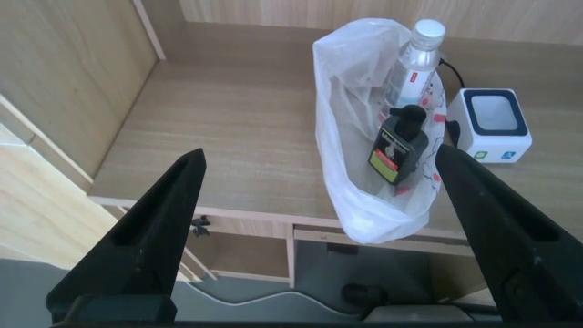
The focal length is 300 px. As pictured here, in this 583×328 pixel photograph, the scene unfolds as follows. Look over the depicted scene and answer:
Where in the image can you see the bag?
(351, 182)

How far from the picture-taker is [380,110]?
0.49 meters

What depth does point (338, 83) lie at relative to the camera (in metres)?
0.55

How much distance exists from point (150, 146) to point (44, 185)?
0.17 meters

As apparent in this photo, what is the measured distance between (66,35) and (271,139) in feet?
1.05

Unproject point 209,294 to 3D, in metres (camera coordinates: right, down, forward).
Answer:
(-0.280, 0.432, 1.035)

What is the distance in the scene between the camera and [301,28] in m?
0.69

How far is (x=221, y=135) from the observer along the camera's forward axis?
0.52m

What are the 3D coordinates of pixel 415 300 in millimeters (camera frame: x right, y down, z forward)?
(427, 445, 1021)

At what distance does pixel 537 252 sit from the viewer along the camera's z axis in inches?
2.98

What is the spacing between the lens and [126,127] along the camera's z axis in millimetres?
527

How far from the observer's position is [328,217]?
44.0 cm

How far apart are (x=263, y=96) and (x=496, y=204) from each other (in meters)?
0.52

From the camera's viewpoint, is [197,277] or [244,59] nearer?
[244,59]

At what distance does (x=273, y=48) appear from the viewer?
0.65 m

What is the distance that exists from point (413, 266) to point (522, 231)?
3.676ft

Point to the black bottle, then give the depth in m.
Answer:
(399, 145), 0.405 m

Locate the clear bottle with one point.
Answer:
[414,59]

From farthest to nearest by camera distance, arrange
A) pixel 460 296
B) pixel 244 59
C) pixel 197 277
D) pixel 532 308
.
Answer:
pixel 197 277 → pixel 460 296 → pixel 244 59 → pixel 532 308
